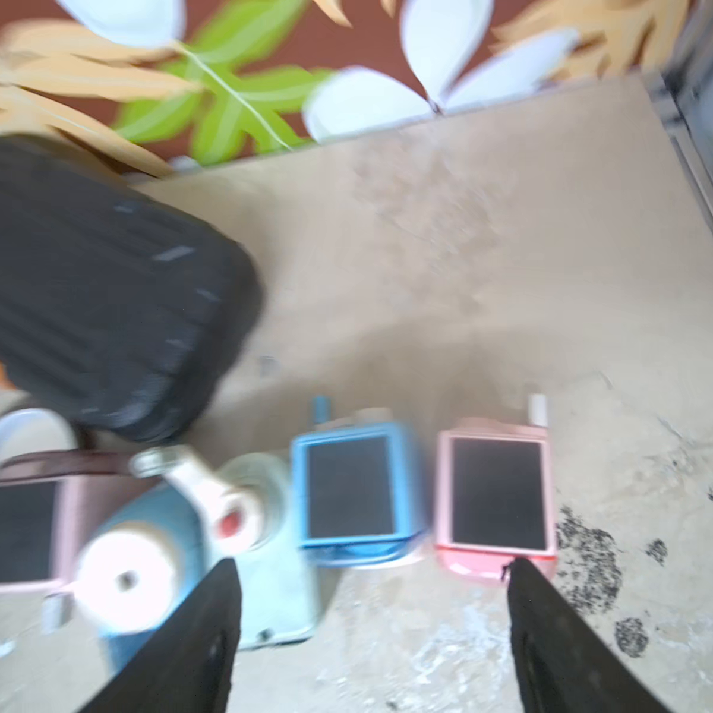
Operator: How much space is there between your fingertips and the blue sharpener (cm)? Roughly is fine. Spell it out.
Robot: Nine centimetres
